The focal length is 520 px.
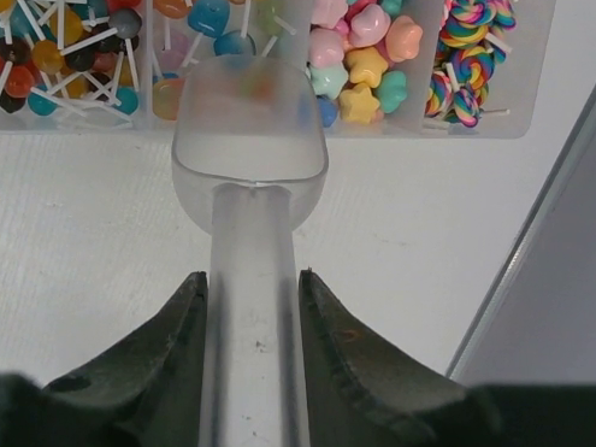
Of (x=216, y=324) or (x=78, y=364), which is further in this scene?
(x=78, y=364)

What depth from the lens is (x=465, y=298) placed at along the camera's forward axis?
0.416 metres

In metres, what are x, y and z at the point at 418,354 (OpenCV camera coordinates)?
(0.094, 0.104, 0.420)

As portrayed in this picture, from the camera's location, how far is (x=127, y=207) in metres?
0.295

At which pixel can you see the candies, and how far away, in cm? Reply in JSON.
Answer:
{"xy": [64, 9], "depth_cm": 21.8}

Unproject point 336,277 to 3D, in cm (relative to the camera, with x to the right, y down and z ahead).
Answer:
(2.6, 3.8, 36.6)

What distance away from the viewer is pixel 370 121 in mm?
294

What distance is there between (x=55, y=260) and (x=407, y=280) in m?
0.242

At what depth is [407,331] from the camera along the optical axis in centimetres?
40.7

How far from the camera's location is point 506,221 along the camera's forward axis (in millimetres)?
404

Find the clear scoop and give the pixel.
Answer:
(248, 141)

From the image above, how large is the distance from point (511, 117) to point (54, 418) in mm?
324

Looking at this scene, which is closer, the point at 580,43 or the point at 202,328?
the point at 202,328

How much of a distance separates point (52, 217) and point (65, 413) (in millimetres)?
268

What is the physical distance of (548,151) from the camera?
15.60 inches

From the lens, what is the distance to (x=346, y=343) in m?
0.091

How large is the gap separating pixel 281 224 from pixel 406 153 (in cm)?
21.7

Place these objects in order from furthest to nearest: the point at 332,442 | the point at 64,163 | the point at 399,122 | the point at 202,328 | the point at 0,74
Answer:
1. the point at 399,122
2. the point at 64,163
3. the point at 0,74
4. the point at 202,328
5. the point at 332,442

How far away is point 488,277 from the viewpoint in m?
0.418
